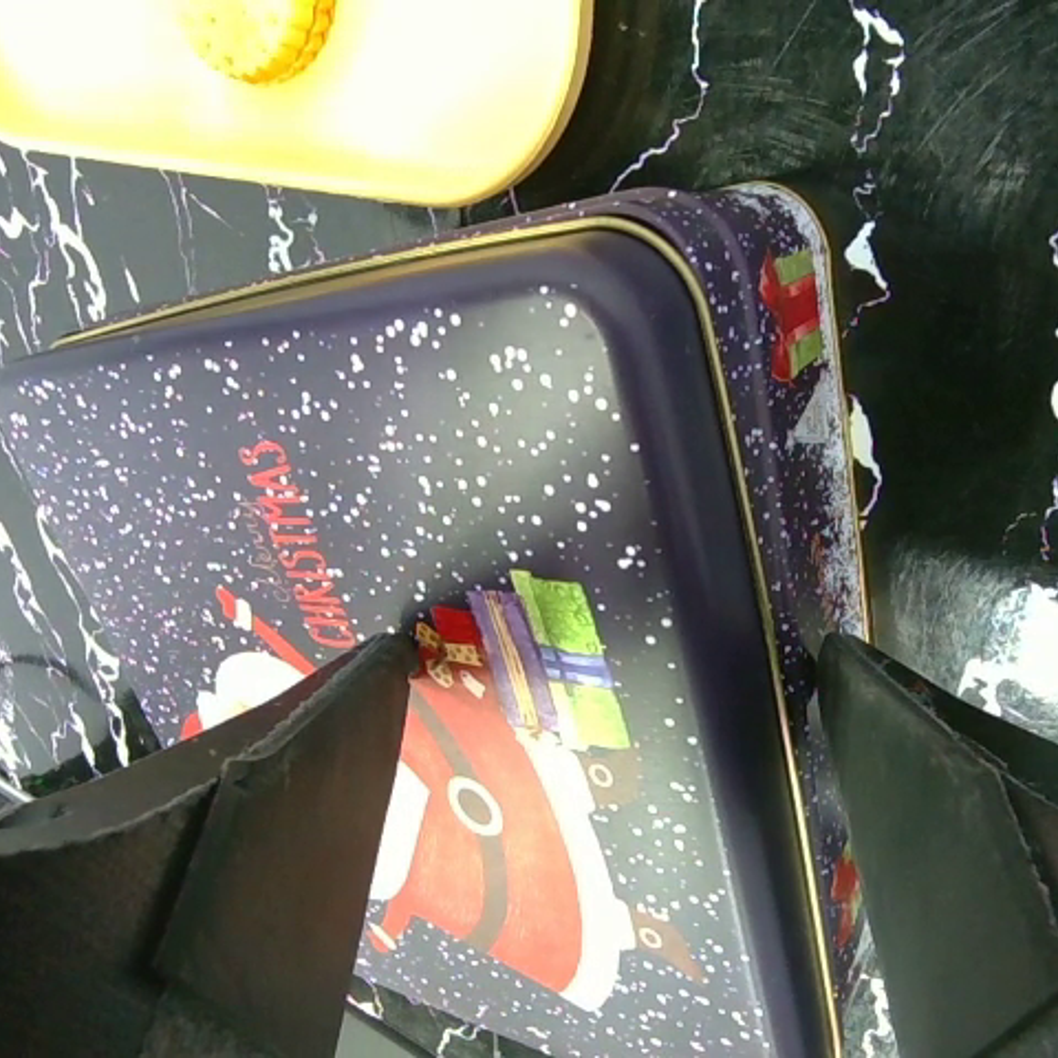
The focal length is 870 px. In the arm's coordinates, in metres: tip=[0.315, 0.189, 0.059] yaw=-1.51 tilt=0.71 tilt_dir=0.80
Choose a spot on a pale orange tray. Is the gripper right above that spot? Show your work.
Pale orange tray: pixel (400, 100)
Spot straight below the gripper: (611, 650)
Error right in the image ≈ -0.078 m
Error up in the image ≈ 0.094 m
Image right, in the arm's axes = (cos(yaw), sin(yaw)) = (cos(-1.51), sin(-1.51)) = (0.061, -0.998)
Image up, in the arm's axes = (-sin(yaw), cos(yaw)) = (0.998, 0.061)
Move = error right × image right + error up × image up = -0.078 × (0.061, -0.998) + 0.094 × (0.998, 0.061) = (0.089, 0.084) m
Target = tip + move = (0.315, 0.189) + (0.089, 0.084) = (0.404, 0.273) m
Length of the move = √(0.089² + 0.084²) = 0.122 m
Lined up (within 0.02 m)? 0.122 ≥ 0.02, so no
